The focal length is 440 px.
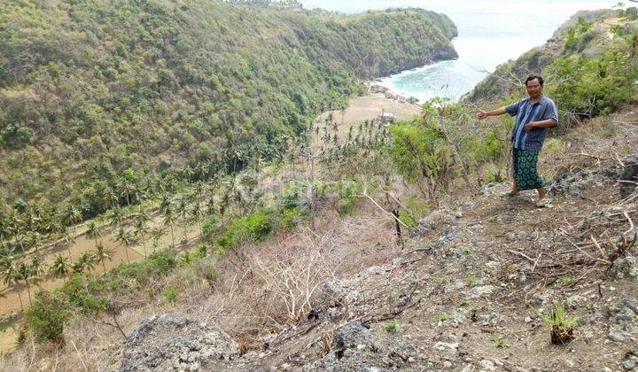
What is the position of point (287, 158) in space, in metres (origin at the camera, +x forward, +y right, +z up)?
(60.44, -4.36, 3.87)

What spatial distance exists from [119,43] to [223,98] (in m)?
18.5

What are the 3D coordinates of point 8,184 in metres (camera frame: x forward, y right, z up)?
(47.97, -34.18, 0.15)

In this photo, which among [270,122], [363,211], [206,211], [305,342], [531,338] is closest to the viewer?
[531,338]

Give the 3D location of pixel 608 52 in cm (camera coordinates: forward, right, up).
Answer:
(1332, 884, 408)

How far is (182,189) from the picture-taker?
52656mm

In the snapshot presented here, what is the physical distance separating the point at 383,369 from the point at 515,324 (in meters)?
1.18

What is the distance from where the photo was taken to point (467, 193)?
32.6 ft

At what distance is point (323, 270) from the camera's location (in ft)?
23.8

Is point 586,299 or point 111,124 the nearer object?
point 586,299

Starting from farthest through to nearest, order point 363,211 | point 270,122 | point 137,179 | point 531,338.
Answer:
1. point 270,122
2. point 137,179
3. point 363,211
4. point 531,338

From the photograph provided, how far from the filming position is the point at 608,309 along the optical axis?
125 inches

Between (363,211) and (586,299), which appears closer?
(586,299)

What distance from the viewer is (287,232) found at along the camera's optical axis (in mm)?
22156

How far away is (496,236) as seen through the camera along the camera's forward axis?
16.3 feet

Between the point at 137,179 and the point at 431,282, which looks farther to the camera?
the point at 137,179

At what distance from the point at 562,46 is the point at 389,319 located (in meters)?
49.2

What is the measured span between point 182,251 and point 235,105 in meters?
38.6

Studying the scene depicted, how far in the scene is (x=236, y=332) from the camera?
563 centimetres

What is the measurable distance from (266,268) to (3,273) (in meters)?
32.3

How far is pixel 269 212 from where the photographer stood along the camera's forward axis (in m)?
31.7

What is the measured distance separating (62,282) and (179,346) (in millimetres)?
35242

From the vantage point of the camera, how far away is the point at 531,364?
2.94 metres
